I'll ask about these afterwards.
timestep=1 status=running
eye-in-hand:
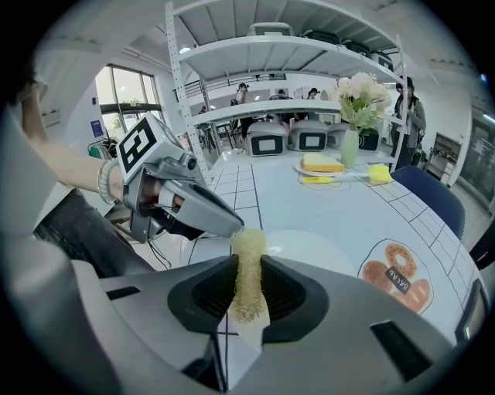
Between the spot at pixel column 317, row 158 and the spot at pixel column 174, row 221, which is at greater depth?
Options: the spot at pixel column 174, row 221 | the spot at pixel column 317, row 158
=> the spot at pixel column 317, row 158
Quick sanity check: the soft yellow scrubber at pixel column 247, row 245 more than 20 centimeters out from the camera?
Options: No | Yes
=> No
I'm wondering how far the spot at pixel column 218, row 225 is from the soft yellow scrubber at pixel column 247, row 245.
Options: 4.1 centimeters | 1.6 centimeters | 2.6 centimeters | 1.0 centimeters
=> 4.1 centimeters
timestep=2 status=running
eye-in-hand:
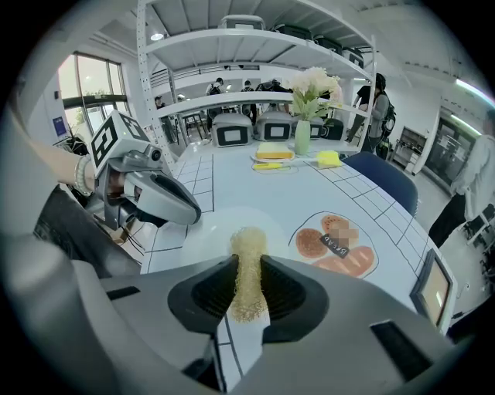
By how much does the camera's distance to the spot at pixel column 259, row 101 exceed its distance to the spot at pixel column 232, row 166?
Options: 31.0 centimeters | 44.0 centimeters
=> 31.0 centimeters
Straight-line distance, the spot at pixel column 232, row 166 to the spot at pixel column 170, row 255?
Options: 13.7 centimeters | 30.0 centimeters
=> 30.0 centimeters
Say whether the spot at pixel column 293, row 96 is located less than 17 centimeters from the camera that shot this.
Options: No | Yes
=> No
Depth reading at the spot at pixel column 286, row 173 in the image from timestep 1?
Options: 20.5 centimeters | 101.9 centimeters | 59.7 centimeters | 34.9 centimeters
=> 34.9 centimeters
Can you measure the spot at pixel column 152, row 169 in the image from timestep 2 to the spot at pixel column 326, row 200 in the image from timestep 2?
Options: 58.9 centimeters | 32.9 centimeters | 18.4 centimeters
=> 32.9 centimeters
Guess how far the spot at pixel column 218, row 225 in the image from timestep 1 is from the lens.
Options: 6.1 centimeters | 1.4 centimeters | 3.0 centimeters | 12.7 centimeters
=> 12.7 centimeters
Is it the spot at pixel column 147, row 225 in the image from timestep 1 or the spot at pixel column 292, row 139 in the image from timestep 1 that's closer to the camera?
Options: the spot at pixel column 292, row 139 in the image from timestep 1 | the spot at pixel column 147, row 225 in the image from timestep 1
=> the spot at pixel column 147, row 225 in the image from timestep 1
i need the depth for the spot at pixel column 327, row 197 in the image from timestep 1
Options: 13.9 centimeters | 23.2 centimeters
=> 23.2 centimeters
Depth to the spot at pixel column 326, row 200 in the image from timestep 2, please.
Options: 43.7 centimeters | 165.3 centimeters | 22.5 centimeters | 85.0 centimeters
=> 22.5 centimeters
